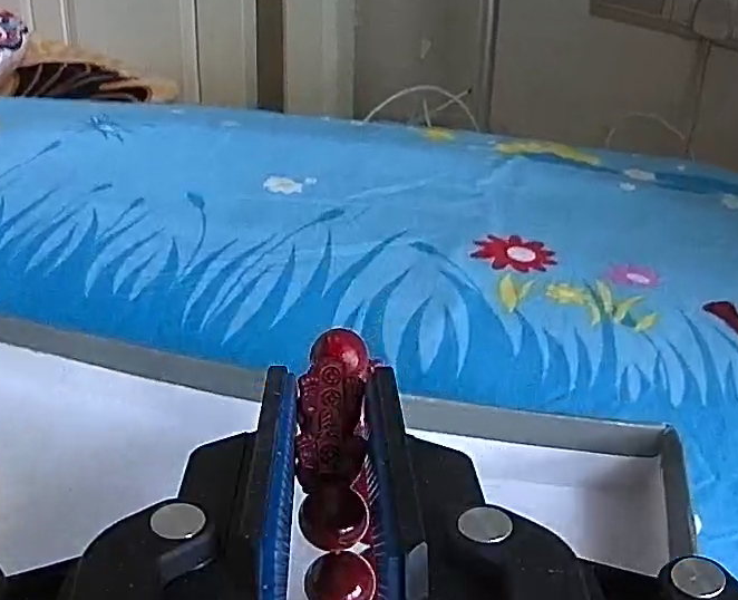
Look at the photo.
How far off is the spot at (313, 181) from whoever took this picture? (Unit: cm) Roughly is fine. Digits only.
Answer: 37
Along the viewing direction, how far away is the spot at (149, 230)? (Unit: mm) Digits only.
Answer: 325
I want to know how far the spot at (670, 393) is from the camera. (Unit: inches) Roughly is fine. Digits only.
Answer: 10
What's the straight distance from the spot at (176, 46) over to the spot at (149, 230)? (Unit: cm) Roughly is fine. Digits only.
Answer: 58
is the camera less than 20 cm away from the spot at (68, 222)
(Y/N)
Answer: N
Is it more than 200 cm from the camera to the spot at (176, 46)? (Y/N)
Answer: N
